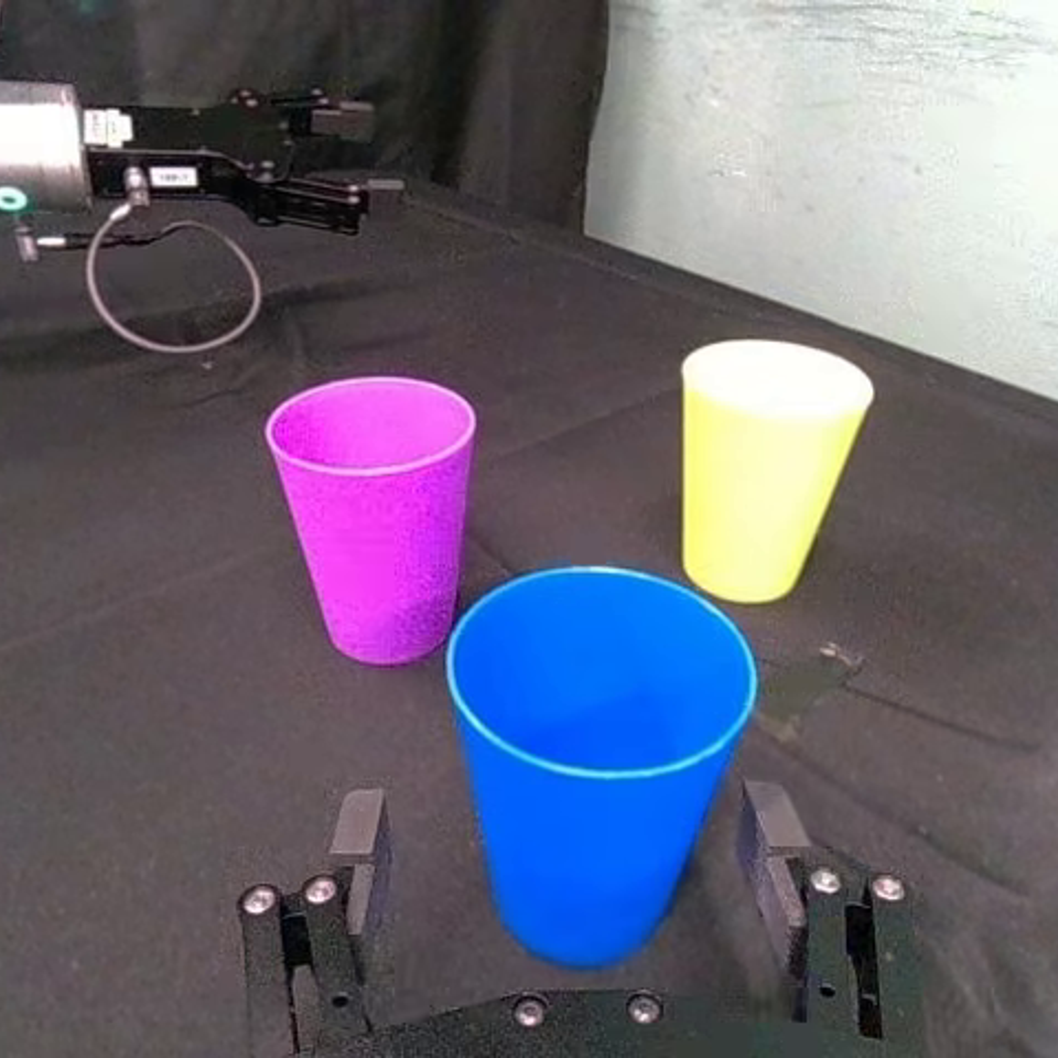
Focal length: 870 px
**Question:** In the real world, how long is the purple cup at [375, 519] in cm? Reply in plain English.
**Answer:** It measures roughly 9.6 cm.

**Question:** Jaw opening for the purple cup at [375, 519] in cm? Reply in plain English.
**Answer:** Roughly 5.5 cm.

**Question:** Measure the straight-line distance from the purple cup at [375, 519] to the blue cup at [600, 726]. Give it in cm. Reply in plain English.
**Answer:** ~8.7 cm

